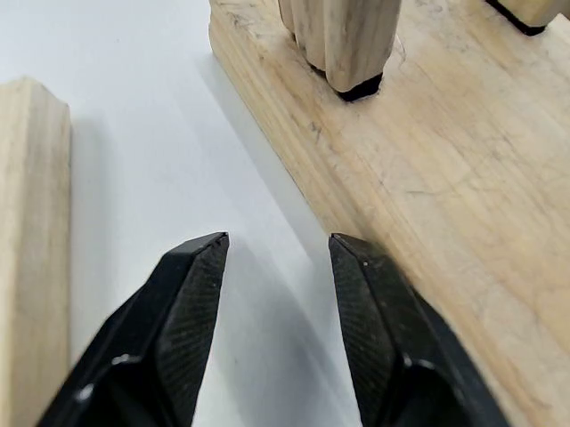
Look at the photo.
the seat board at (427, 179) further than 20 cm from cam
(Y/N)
N
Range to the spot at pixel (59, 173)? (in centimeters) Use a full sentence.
Measured from the camera, the spot at pixel (59, 173) is 11 cm away.
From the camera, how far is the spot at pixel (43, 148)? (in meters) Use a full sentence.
The camera is separated from the spot at pixel (43, 148) by 0.11 m.
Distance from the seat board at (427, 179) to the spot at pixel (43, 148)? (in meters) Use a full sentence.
As the crow flies, the spot at pixel (43, 148) to the seat board at (427, 179) is 0.15 m.
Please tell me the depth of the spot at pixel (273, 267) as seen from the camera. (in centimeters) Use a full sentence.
The depth of the spot at pixel (273, 267) is 11 cm.
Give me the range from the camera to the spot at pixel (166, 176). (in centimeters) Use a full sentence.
The camera is separated from the spot at pixel (166, 176) by 12 cm.
